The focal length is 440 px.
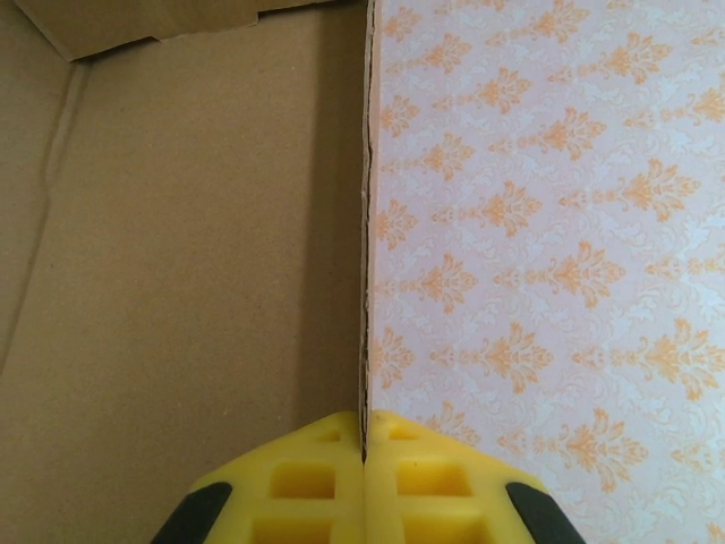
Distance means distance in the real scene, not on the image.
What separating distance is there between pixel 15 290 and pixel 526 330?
1.174ft

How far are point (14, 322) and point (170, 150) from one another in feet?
0.307

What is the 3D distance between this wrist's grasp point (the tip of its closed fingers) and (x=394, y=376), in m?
0.344

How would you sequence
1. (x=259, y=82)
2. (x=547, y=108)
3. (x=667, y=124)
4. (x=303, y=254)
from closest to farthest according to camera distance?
1. (x=303, y=254)
2. (x=259, y=82)
3. (x=667, y=124)
4. (x=547, y=108)

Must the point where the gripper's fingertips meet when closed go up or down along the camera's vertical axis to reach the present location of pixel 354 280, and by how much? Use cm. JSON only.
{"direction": "up", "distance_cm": 3.1}

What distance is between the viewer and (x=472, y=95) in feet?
1.610

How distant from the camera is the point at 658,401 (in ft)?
1.097

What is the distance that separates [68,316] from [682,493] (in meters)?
0.396

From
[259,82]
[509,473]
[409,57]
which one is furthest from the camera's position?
[409,57]

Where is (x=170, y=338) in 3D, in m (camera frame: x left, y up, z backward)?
(0.073, -0.026, -0.163)

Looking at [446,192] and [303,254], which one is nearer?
[303,254]

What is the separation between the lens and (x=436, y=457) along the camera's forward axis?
72 millimetres

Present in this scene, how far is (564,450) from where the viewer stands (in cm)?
35.1

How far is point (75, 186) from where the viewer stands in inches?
7.52

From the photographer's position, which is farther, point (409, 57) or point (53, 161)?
point (409, 57)

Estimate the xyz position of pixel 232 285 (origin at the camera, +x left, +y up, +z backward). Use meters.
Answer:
(0.050, -0.006, -0.164)

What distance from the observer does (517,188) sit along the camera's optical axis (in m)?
0.436

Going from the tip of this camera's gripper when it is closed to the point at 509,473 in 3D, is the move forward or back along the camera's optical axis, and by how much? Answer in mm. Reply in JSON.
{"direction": "back", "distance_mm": 26}

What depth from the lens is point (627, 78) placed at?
42.2cm

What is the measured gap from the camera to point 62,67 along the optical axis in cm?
20.4

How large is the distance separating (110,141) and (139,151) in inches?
0.70

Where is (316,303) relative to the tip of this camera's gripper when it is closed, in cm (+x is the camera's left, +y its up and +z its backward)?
(1.8, 2.3, -6.2)

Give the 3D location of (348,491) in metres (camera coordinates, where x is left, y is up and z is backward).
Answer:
(0.003, -0.032, -0.064)

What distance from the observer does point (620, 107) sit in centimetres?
41.6

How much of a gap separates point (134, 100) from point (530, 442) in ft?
1.195

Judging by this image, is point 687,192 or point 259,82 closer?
point 259,82

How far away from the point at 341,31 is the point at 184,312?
128 mm
